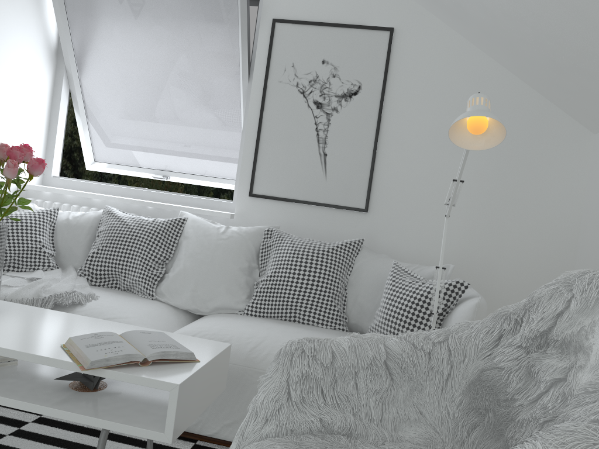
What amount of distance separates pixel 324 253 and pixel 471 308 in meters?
0.84

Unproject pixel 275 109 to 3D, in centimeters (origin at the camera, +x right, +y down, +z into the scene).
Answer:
(-15, -69, 311)

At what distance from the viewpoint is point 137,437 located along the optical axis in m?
2.10

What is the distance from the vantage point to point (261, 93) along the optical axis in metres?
3.13

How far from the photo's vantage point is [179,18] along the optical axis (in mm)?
3202

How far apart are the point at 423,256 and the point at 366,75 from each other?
43.2 inches

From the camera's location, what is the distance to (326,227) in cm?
307

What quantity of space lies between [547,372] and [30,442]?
1.82 metres

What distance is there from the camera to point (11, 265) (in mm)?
2631

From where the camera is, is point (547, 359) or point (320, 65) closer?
point (547, 359)

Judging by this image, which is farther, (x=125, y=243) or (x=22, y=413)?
(x=125, y=243)

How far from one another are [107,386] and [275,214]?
5.45ft

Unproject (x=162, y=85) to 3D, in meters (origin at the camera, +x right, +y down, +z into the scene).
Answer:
(-0.91, -0.93, 3.46)

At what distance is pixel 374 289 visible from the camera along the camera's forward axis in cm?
251

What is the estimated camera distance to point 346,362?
1312 mm

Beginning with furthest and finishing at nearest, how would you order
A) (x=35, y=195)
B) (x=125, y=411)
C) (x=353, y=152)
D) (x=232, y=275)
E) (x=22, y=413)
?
(x=35, y=195), (x=353, y=152), (x=232, y=275), (x=22, y=413), (x=125, y=411)

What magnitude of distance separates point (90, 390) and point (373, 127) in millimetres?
2076

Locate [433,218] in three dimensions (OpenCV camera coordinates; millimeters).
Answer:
(766, -35, 2959)

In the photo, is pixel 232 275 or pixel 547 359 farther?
pixel 232 275

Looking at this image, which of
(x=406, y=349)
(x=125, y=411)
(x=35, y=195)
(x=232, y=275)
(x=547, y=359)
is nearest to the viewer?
(x=547, y=359)

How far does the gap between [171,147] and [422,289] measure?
2.24m

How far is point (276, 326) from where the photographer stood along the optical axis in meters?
2.34

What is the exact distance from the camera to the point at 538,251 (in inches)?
113
